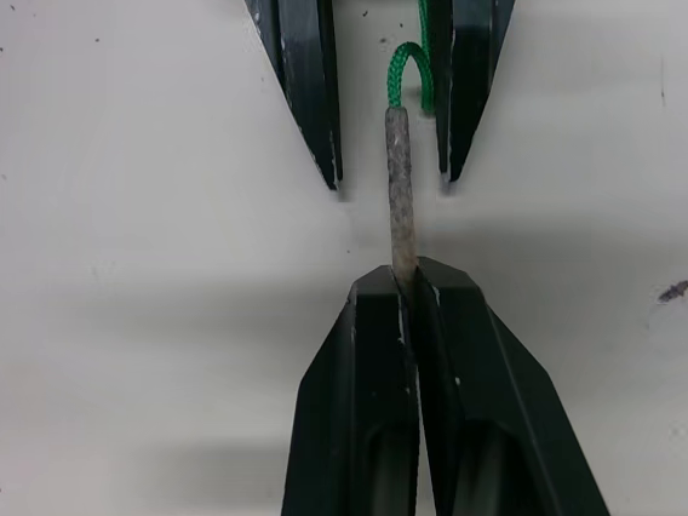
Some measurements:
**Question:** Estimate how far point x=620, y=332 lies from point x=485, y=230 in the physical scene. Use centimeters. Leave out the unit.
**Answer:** 3.7

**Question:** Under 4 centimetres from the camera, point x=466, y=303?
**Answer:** no

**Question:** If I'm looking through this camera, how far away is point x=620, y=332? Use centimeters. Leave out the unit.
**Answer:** 10.1

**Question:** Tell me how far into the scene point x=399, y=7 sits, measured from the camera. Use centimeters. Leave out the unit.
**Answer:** 10.8

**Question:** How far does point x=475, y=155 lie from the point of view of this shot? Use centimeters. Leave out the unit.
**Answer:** 10.4

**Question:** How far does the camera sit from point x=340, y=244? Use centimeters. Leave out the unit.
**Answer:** 10.4

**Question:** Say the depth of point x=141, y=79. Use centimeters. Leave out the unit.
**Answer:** 11.3

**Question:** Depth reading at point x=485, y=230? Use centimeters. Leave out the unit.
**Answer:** 10.2

